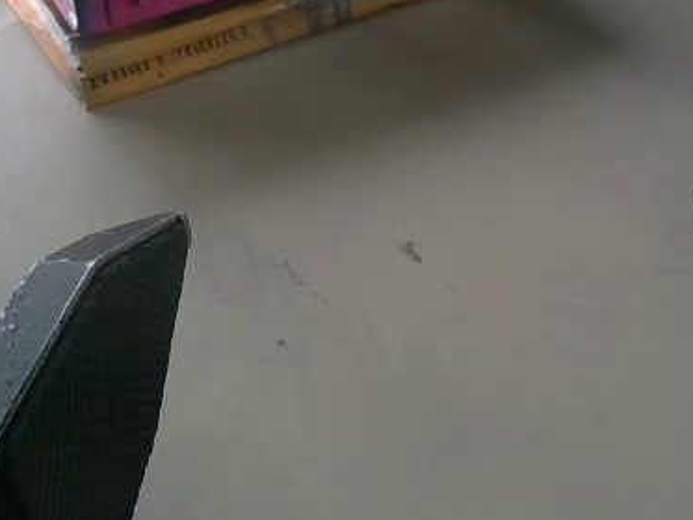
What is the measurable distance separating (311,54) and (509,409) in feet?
0.52

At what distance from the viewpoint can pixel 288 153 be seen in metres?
0.25

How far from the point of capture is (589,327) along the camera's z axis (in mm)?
217

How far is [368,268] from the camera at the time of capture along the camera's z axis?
0.726 feet

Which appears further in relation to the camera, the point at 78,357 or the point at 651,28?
the point at 651,28

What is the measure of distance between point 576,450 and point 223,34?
0.584ft

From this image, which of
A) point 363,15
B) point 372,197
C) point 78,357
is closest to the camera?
point 78,357

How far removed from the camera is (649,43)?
321 mm

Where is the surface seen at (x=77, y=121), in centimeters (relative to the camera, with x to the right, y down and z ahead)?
(-8.9, -4.6, 24.4)

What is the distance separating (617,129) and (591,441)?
13.8 centimetres

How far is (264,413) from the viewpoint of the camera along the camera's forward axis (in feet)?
0.62

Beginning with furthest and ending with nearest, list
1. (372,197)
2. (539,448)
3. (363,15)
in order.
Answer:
1. (363,15)
2. (372,197)
3. (539,448)

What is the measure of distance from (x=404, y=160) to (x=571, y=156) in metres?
0.07

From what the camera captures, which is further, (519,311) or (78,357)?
(519,311)

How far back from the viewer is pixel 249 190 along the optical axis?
0.23m

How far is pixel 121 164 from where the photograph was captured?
235 mm

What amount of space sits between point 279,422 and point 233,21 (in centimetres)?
14.2

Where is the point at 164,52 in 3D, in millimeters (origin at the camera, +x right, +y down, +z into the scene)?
(-62, -70, 245)

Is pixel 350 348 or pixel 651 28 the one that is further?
pixel 651 28

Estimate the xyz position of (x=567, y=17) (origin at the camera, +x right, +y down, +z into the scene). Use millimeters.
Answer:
(102, -112, 325)

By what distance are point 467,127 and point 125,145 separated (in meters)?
0.12

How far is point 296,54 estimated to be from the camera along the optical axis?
28.0 cm

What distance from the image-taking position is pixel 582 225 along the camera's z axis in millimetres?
244
